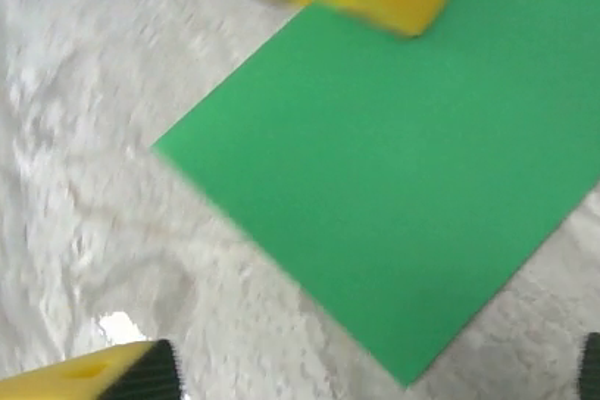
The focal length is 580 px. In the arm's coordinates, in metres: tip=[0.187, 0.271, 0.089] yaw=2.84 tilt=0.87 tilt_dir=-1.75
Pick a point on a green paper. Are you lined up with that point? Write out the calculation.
Green paper: at (397, 169)
Spot straight below the gripper: (418, 380)
Gap right in the image ≈ 0.000 m
Gap up in the image ≈ 0.051 m
Image right, in the arm's axes = (cos(yaw), sin(yaw)) = (cos(2.84), sin(2.84)) = (-0.955, 0.297)
Image up, in the arm's axes = (-sin(yaw), cos(yaw)) = (-0.297, -0.955)
Move = gap right × image right + gap up × image up = 0.000 × (-0.955, 0.297) + 0.051 × (-0.297, -0.955) = (-0.015, -0.049) m
New position = tip + move = (0.187, 0.271) + (-0.015, -0.049) = (0.172, 0.222) m
Distance to move = √((-0.015)² + (-0.049)²) = 0.051 m
Lined up (within 0.02 m)? 0.051 ≥ 0.02, so no
